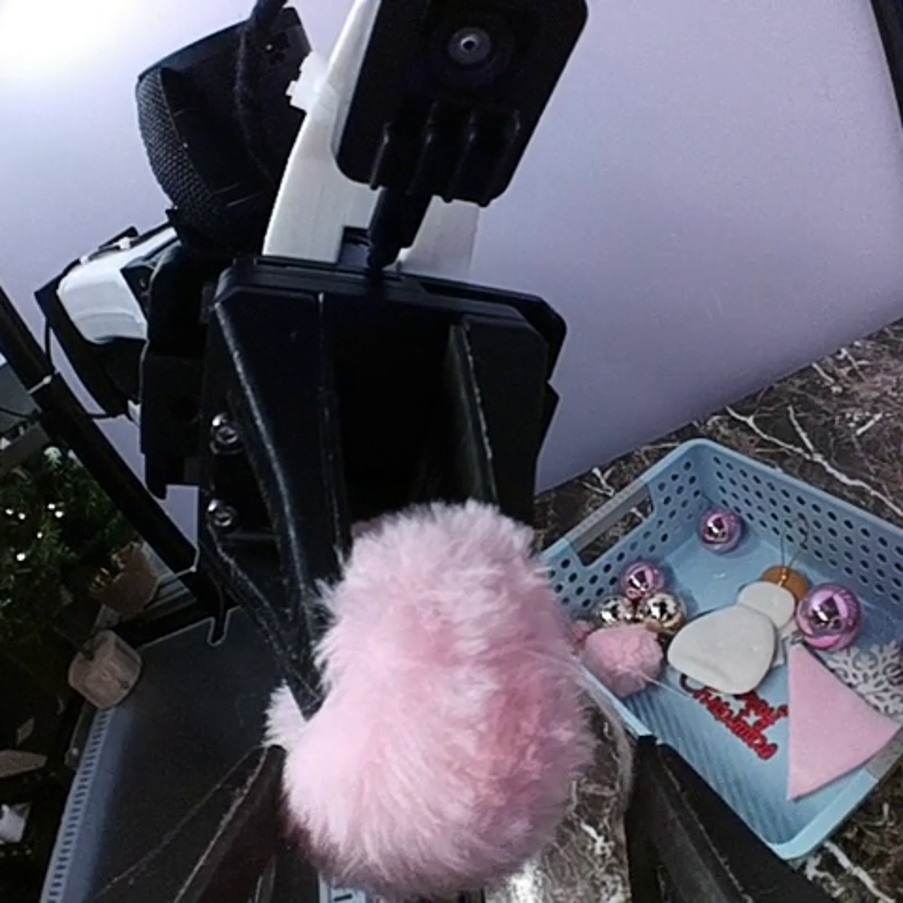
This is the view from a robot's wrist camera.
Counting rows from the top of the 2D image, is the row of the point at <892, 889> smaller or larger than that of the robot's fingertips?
Larger
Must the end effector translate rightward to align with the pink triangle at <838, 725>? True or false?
True
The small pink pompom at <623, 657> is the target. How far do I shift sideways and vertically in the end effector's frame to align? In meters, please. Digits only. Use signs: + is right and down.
[0.114, 0.225]
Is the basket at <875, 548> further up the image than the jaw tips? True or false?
True
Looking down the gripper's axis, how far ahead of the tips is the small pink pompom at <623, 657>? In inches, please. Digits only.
10.3
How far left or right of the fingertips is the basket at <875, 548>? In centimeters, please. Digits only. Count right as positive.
27.9
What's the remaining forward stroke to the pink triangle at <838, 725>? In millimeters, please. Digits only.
167
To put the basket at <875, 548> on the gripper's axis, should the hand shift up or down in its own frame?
down
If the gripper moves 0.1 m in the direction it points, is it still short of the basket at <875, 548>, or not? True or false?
True
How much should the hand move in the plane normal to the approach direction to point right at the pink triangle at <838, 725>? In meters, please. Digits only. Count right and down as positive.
[0.240, 0.213]
